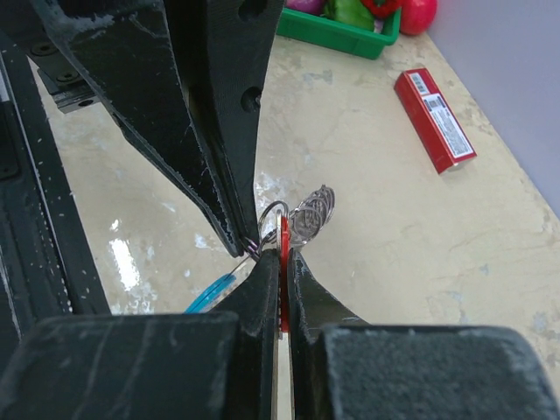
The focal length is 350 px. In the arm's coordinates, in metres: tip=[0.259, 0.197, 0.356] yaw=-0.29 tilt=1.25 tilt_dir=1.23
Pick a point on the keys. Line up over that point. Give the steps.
Keys: pixel (313, 217)
Going straight down, the gripper lands at: (250, 318)
Error right in the image ≈ 0.019 m
Error up in the image ≈ 0.028 m
Image right, in the arm's axes = (cos(yaw), sin(yaw)) = (cos(-0.29), sin(-0.29)) = (0.958, -0.286)
Image up, in the arm's axes = (-sin(yaw), cos(yaw)) = (0.286, 0.958)
Move = error right * image right + error up * image up = 0.019 * (0.958, -0.286) + 0.028 * (0.286, 0.958) = (0.026, 0.021) m
Target = tip + move = (0.259, 0.197) + (0.026, 0.021) = (0.285, 0.218) m
Length of the move = sqrt(0.026^2 + 0.021^2) = 0.033 m
Already lined up (within 0.02 m)? 0.033 >= 0.02, so no
